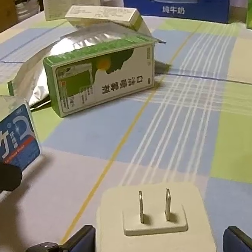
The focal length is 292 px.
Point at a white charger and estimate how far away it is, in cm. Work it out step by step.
Location: (156, 243)
Edge pixels: (96, 246), (214, 239)
Size in the image = sqrt((214 - 96)^2 + (246 - 239)^2) = 118 px
Physical size: about 5.2 cm
Depth = focal length * physical size / size in the image = 292 * 5.2 / 118 = 12.9 cm
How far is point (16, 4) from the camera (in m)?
1.231
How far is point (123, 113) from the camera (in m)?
0.280
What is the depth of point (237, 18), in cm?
55.1
